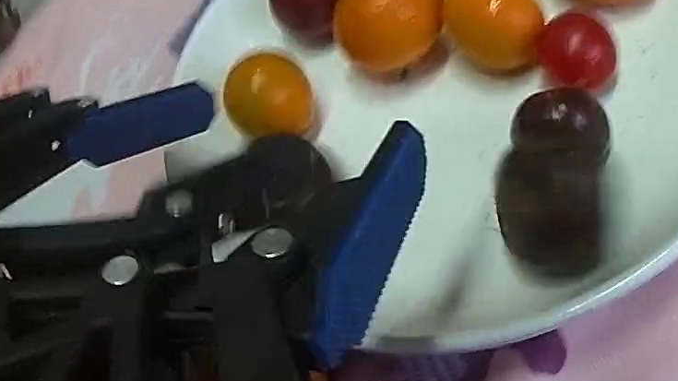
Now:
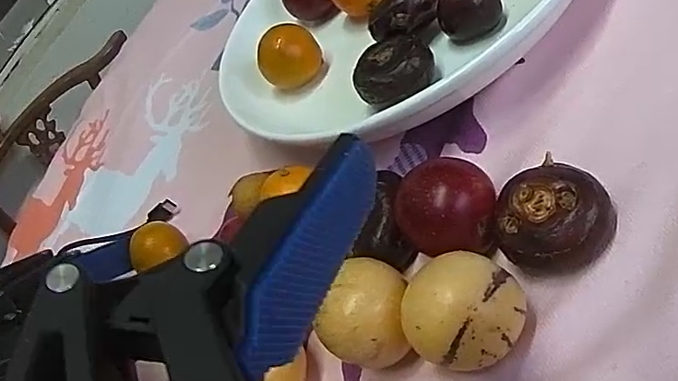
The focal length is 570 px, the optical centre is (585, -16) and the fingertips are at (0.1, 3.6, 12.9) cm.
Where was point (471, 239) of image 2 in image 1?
out of view
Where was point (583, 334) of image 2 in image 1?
out of view
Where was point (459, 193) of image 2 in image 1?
out of view
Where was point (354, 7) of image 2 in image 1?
[372, 65]
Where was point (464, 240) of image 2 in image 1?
out of view
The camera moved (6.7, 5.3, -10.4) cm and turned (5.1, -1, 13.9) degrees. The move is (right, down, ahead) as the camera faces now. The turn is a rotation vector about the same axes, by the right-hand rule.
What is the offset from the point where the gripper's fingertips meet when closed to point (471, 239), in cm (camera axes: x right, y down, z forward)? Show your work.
Same point in image 1: out of view, so can't triangulate
Depth by eye ≈ 17.9 cm
Right of the camera ≈ -3.9 cm
Down from the camera ≈ 8.7 cm
Offset = (right, down, depth) - fingertips = (-3.9, 8.7, 17.9) - (0.1, 3.6, 12.9) = (-4.0, 5.1, 5.0) cm
Between the fingers? no
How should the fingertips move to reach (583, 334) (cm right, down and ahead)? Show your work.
Same point in image 1: out of view, so can't triangulate
Depth by eye ≈ 15.8 cm
Right of the camera ≈ -0.1 cm
Down from the camera ≈ 11.2 cm
Offset = (right, down, depth) - fingertips = (-0.1, 11.2, 15.8) - (0.1, 3.6, 12.9) = (-0.2, 7.6, 2.9) cm
Between the fingers? no
